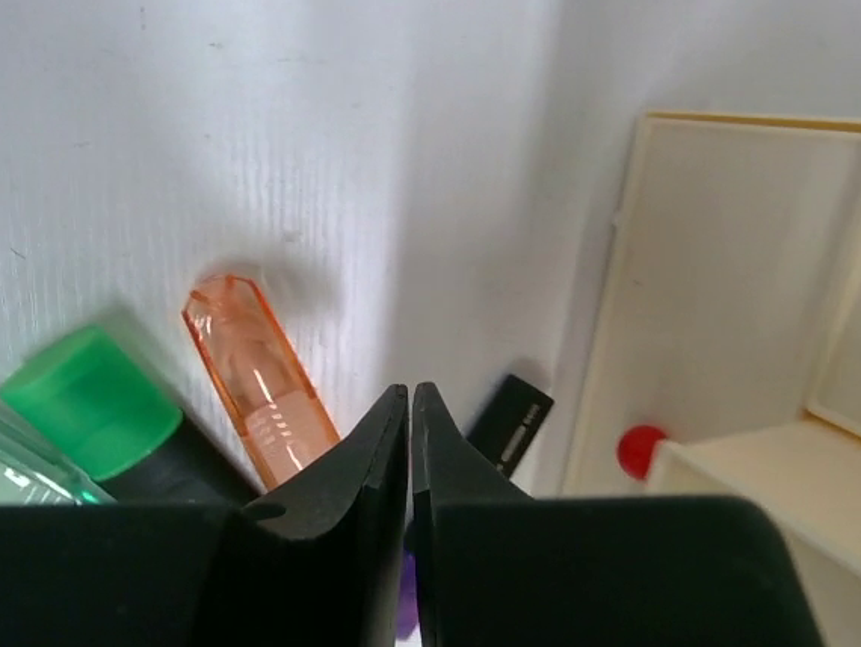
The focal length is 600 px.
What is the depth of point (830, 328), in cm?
15.2
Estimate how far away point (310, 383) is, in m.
0.18
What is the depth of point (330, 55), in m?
0.15
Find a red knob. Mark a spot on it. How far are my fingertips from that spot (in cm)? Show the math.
Where the fingertips would meet: pixel (412, 396), depth ~ 14.9 cm
Red knob: pixel (636, 446), depth ~ 20.5 cm
Ahead = object depth - fingertip depth = 20.5 - 14.9 = 5.6 cm
Right of the fingertips ~ 7.5 cm
Down from the fingertips ~ 2.5 cm
Distance = sqrt(ahead**2 + right**2 + down**2) = sqrt(5.6**2 + 7.5**2 + 2.5**2) = 9.7 cm
